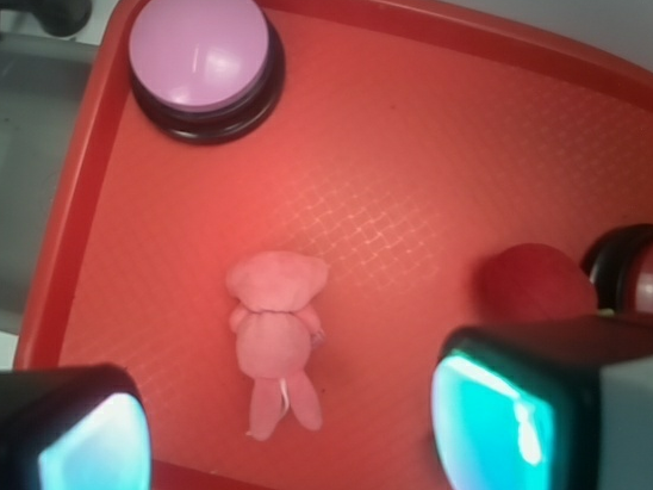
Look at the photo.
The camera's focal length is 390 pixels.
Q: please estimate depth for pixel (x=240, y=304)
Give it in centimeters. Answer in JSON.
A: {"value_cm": 18.7}
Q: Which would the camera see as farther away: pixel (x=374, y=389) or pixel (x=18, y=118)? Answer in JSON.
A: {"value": "pixel (x=18, y=118)"}
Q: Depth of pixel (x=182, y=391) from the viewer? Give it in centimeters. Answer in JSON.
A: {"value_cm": 19.9}
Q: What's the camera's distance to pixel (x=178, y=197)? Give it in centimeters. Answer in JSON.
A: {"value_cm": 20.7}
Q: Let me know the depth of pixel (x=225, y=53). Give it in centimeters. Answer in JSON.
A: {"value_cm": 18.3}
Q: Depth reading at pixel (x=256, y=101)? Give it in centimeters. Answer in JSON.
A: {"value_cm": 19.6}
